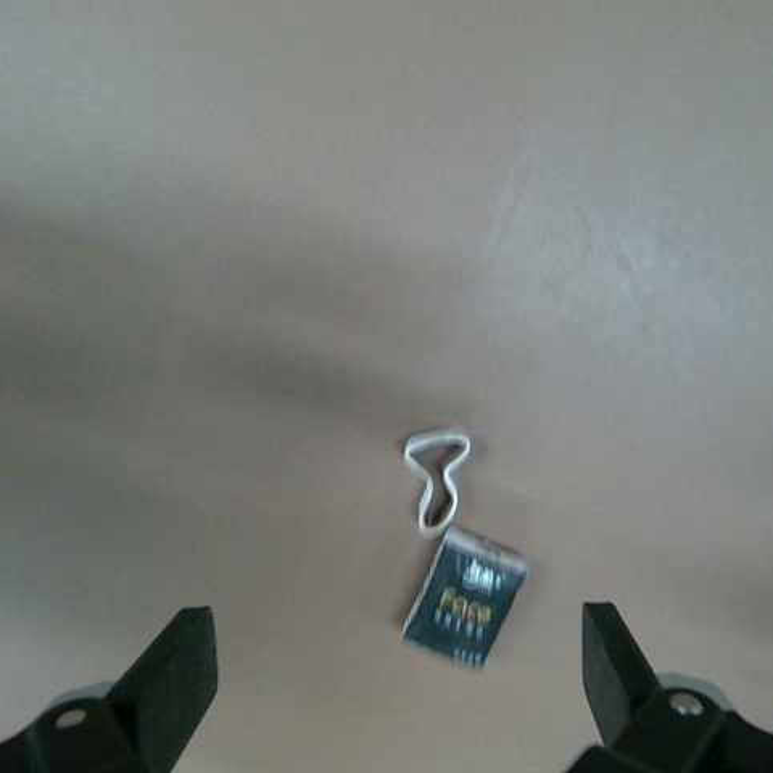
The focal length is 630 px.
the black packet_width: 5 cm
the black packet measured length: 8 cm
